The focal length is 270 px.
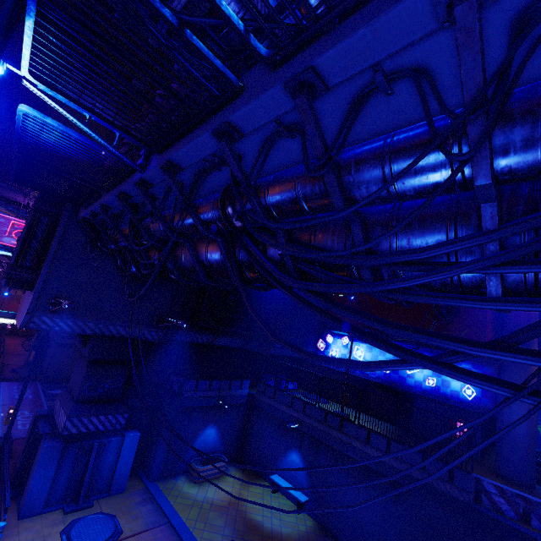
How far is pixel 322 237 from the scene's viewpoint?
15.6ft

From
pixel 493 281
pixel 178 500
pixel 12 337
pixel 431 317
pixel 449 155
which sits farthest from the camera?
pixel 12 337

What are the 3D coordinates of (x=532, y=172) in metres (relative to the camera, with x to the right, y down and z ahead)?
(2.39, -0.90, 2.47)

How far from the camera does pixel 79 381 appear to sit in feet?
43.2

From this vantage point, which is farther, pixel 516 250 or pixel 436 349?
pixel 436 349

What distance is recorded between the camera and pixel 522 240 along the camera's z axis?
2.93m

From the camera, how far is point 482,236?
2932 millimetres

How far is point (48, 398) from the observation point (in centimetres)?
2250

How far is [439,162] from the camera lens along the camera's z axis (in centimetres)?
279

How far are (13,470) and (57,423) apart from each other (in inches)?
140

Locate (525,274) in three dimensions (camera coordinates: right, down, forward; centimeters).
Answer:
(286, 4, 303)

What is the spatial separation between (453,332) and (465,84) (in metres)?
20.1

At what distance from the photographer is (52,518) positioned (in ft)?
36.3

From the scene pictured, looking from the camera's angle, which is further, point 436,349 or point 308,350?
point 308,350

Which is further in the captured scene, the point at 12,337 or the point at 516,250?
the point at 12,337

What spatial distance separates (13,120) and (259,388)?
220 feet

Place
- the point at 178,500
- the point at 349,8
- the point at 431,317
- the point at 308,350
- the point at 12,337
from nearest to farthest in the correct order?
1. the point at 349,8
2. the point at 178,500
3. the point at 431,317
4. the point at 308,350
5. the point at 12,337

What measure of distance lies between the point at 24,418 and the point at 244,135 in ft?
82.2

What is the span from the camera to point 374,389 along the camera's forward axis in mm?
21359

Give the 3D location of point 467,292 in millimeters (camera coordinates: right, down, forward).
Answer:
(2665, 292, 3668)

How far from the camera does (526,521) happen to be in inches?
390

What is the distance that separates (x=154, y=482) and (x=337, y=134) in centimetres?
1843

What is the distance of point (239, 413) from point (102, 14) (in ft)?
297
